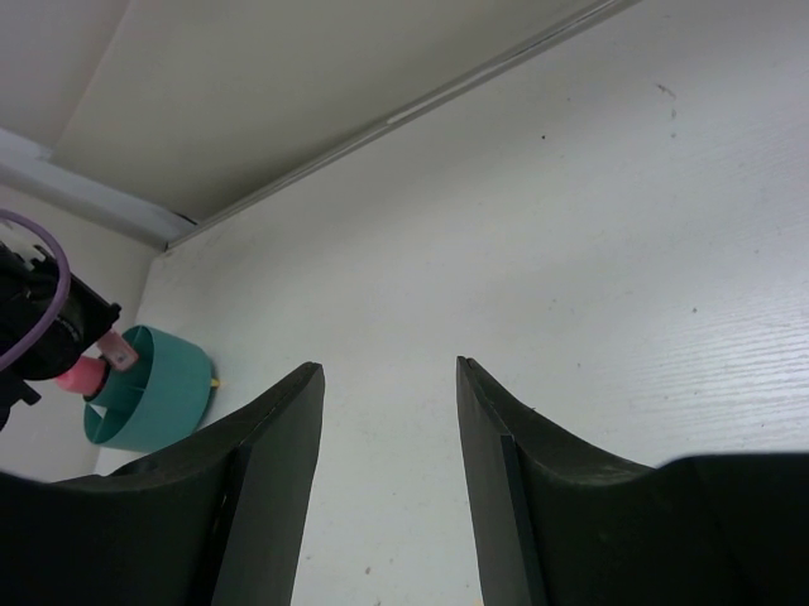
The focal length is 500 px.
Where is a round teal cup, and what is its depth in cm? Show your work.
Position in the image: (153, 403)
Opposite edges: (123, 449), (178, 338)
Size in the image = sqrt((178 - 123)^2 + (449 - 338)^2) = 124 px
Physical size: about 13.7 cm
Distance = focal length * physical size / size in the image = 500 * 13.7 / 124 = 55.2 cm
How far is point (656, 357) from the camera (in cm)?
34.4
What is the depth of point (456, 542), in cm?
37.6
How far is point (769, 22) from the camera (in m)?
0.390
